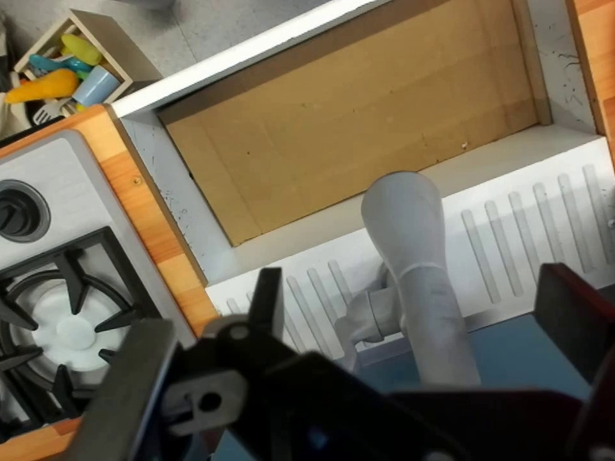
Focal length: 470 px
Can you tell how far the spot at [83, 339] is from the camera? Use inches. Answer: 16.1 in.
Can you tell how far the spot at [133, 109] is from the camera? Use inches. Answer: 14.4 in.
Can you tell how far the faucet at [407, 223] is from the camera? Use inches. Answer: 6.8 in.
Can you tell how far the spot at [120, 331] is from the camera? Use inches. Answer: 15.8 in.
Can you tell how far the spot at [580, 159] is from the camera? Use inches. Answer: 12.5 in.
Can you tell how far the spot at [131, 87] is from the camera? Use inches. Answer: 30.3 in.
